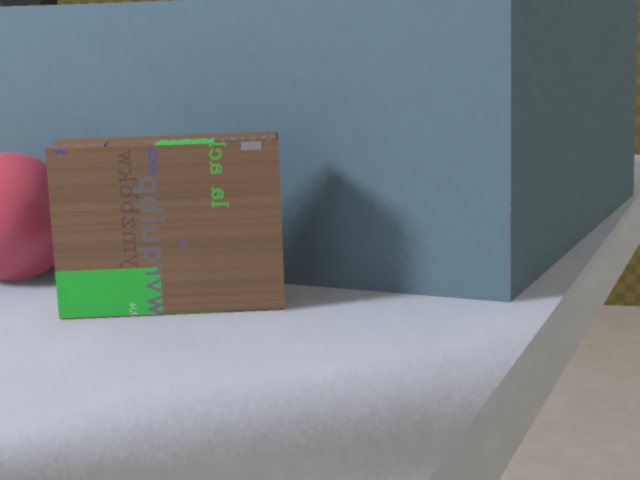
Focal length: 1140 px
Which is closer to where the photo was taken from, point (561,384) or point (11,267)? Point (11,267), by the look of it.
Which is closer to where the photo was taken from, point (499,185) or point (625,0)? Point (499,185), by the look of it.
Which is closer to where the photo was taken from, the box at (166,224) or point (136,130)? The box at (166,224), by the look of it.
